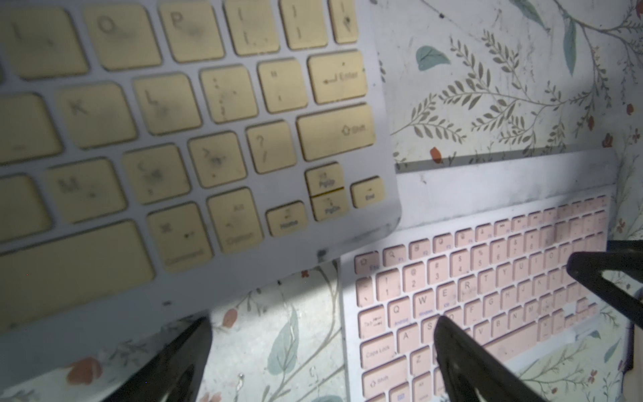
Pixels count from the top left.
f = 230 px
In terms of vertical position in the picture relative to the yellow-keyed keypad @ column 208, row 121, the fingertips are further down.
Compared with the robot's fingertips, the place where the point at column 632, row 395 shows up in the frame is lower.
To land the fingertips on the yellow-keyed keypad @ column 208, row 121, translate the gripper 0.034 meters to the left, 0.077 meters up and 0.009 meters forward.
